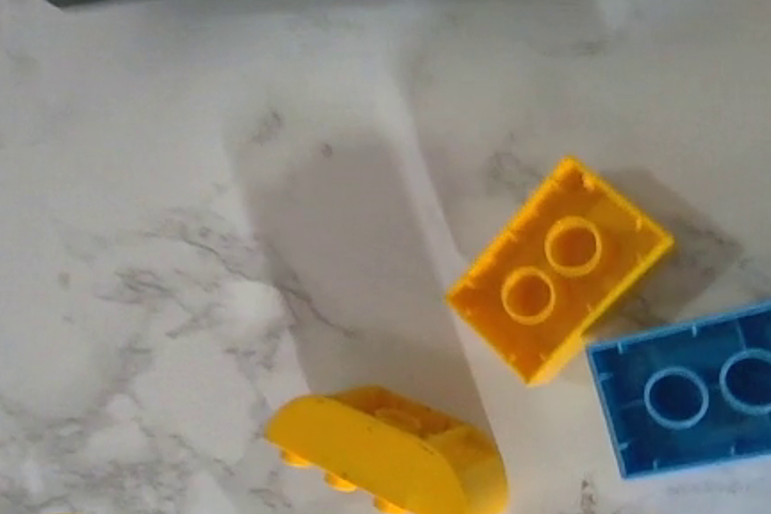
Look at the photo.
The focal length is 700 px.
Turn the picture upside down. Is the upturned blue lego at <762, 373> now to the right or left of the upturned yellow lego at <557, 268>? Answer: left
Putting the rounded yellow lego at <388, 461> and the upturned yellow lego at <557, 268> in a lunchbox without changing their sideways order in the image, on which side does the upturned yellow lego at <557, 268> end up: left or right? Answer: right
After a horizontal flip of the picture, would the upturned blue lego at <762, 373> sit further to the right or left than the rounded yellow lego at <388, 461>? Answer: left
